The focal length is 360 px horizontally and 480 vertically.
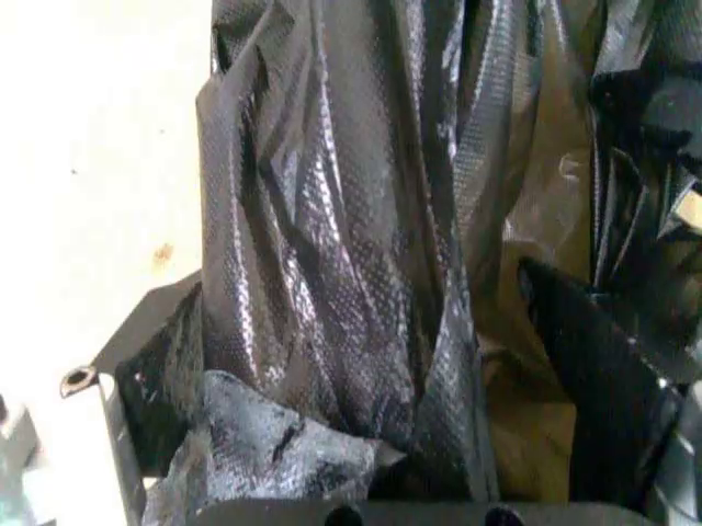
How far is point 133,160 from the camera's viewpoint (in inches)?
12.43

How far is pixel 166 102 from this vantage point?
0.326 meters

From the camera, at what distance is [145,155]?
0.318m

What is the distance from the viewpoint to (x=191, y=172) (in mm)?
325

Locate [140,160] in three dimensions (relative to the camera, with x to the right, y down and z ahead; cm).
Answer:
(-18.9, -7.1, 31.7)

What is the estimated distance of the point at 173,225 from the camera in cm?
31.8

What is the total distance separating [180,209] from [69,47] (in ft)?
0.476

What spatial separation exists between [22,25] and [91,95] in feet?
0.229

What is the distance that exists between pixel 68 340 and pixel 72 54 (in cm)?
19.0

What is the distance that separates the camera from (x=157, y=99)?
324 mm

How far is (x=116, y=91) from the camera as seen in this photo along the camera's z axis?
31.8 cm

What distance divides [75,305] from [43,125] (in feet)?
0.398

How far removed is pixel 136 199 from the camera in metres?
0.314

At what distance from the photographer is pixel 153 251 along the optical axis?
312 millimetres

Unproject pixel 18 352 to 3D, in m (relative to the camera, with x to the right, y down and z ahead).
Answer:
(-0.267, 0.052, 0.282)

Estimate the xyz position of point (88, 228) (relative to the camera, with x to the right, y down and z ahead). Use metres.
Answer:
(-0.226, -0.024, 0.303)
